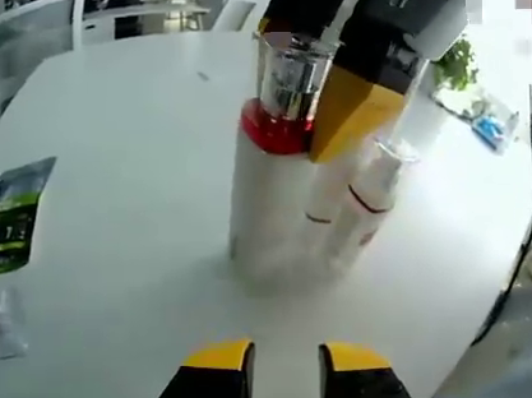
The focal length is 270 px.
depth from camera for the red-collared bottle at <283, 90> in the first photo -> The distance from the camera to the red-collared bottle at <283, 90> in the first photo is 10.7 centimeters.
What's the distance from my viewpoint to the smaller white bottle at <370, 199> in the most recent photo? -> Along the camera's viewing axis, the smaller white bottle at <370, 199> in the most recent photo is 15.8 centimeters out.
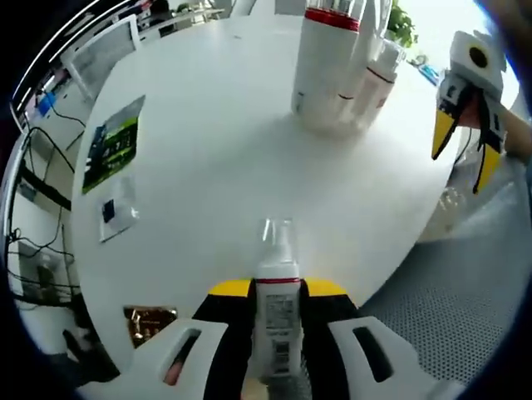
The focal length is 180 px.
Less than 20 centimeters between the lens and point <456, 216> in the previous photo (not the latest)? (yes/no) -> no
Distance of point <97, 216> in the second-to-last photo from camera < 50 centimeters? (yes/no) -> yes
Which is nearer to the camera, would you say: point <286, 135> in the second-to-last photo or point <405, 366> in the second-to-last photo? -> Out of point <286, 135> in the second-to-last photo and point <405, 366> in the second-to-last photo, closest to the camera is point <286, 135> in the second-to-last photo.
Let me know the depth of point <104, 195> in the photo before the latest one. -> Measured from the camera, point <104, 195> in the photo before the latest one is 23.4 centimeters away.
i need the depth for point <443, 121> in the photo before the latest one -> The distance between the lens and point <443, 121> in the photo before the latest one is 65.1 centimeters.
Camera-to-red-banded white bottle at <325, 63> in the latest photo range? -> The distance between the lens and the red-banded white bottle at <325, 63> in the latest photo is 10.6 centimeters.
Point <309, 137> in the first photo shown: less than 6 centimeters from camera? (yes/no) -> no
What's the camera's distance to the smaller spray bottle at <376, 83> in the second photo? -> The estimated depth of the smaller spray bottle at <376, 83> in the second photo from the camera is 12.0 centimeters.
